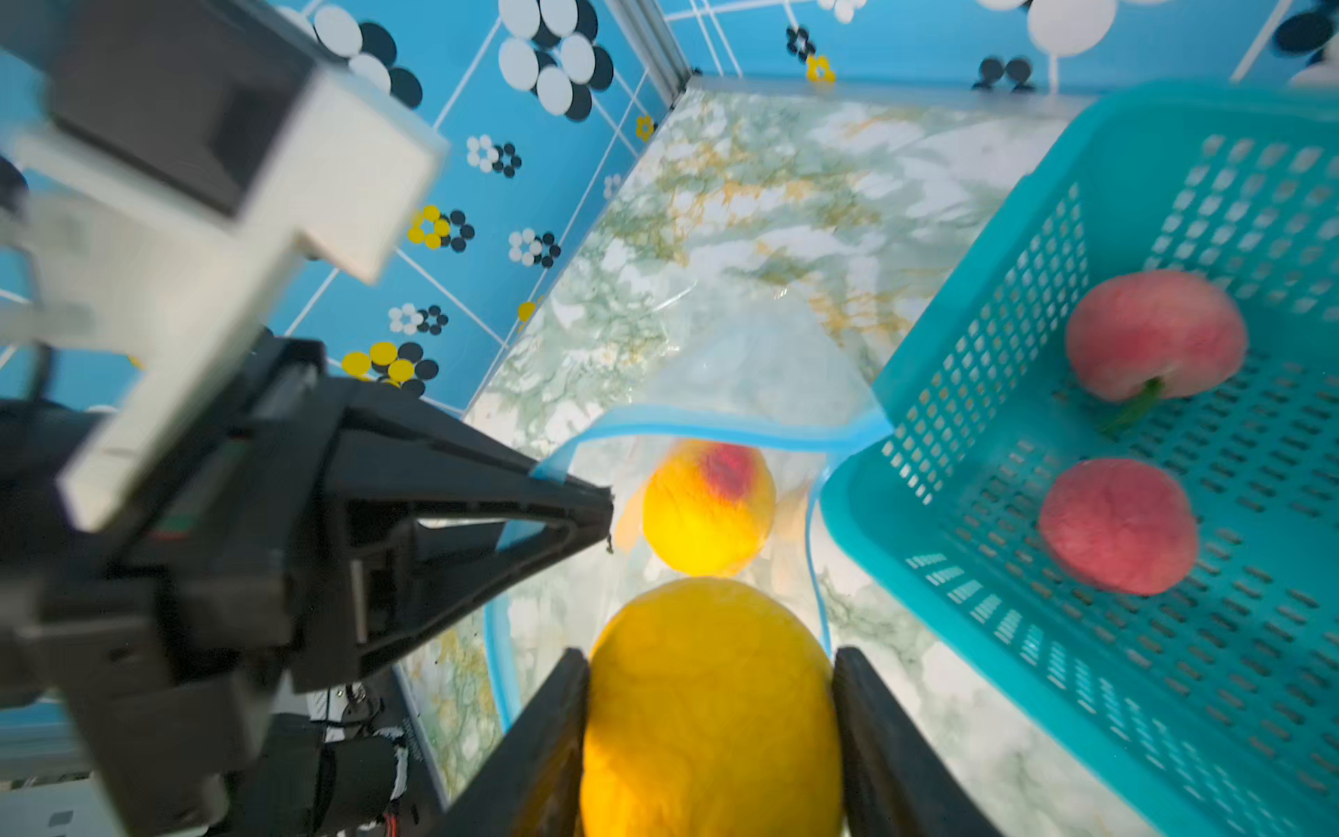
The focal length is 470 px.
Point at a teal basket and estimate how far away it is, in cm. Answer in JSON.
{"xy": [1183, 687], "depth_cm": 22.5}
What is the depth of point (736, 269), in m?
0.46
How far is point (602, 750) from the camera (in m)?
0.08
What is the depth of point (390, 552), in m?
0.13
